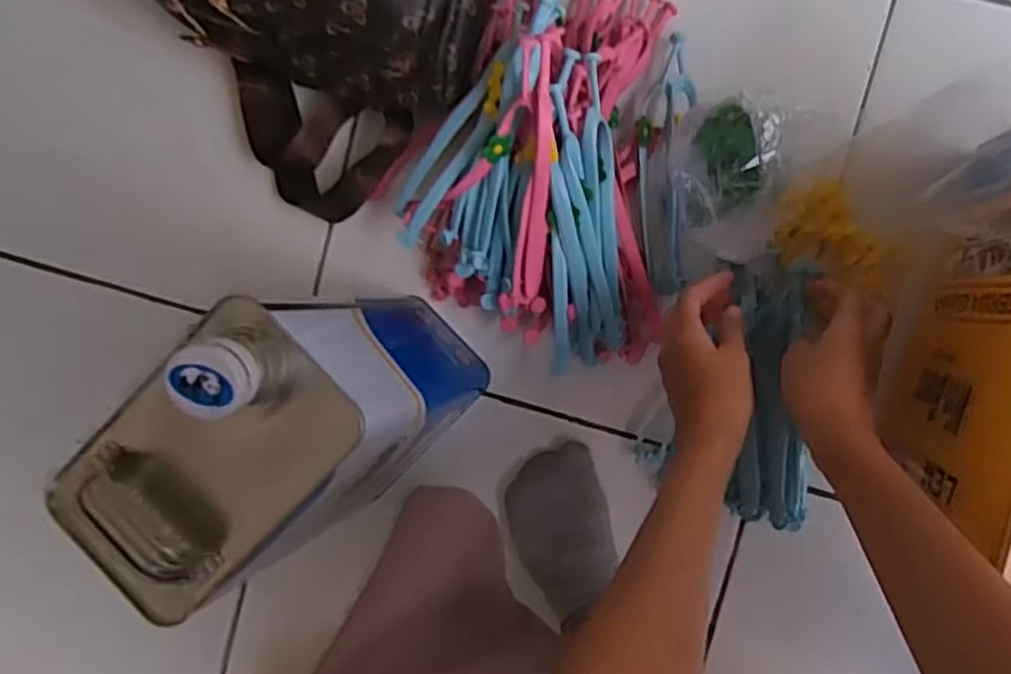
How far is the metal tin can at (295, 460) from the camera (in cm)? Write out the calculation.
Endpoints: (422, 299), (123, 598)
Real span ≈ 28.4 cm
Span in pixels = √((422 − 123)² + (598 − 299)²) = 423 px
Focal length ≈ 730 px
Depth = focal length × real span / span in pixels = 730 × 28.4 / 423 = 49.0 cm
